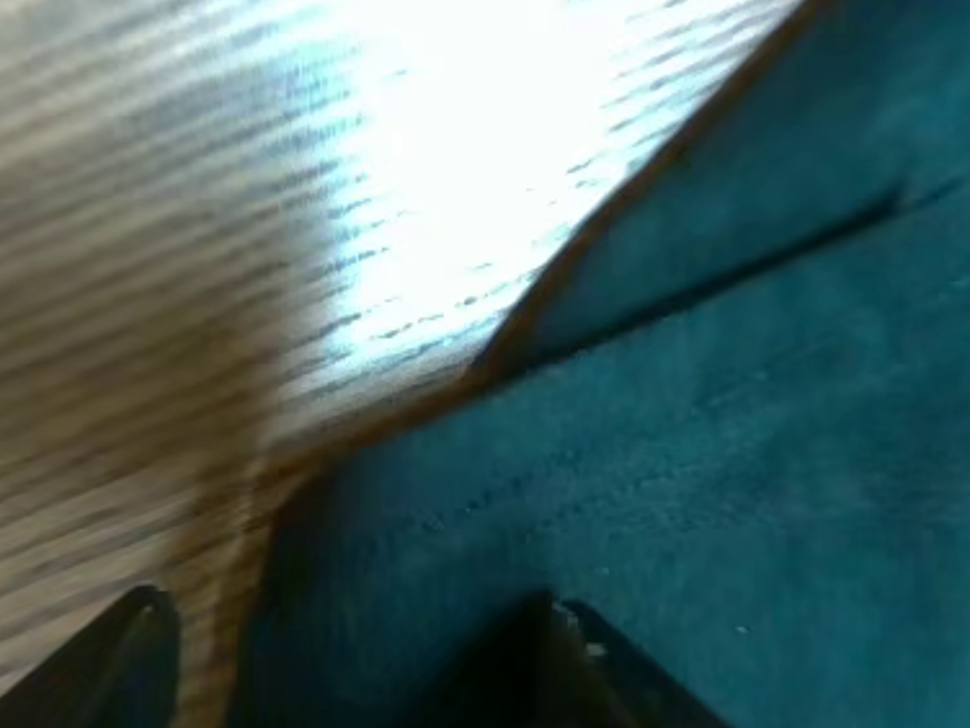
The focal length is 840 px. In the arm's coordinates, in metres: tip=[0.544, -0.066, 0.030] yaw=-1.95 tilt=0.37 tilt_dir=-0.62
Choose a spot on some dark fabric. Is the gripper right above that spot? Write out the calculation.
Dark fabric: pixel (829, 458)
Spot straight below the gripper: (342, 558)
Error right in the image ≈ 0.071 m
Error up in the image ≈ 0.013 m
Image right, in the arm's axes = (cos(yaw), sin(yaw)) = (cos(-1.95), sin(-1.95)) = (-0.370, -0.929)
Image up, in the arm's axes = (-sin(yaw), cos(yaw)) = (0.929, -0.370)
Move = error right × image right + error up × image up = 0.071 × (-0.370, -0.929) + 0.013 × (0.929, -0.370) = (-0.014, -0.071) m
Goal = tip + move = (0.544, -0.066) + (-0.014, -0.071) = (0.530, -0.137) m
Distance to move = √((-0.014)² + (-0.071)²) = 0.072 m
Lined up (within 0.02 m)? 0.072 ≥ 0.02, so no
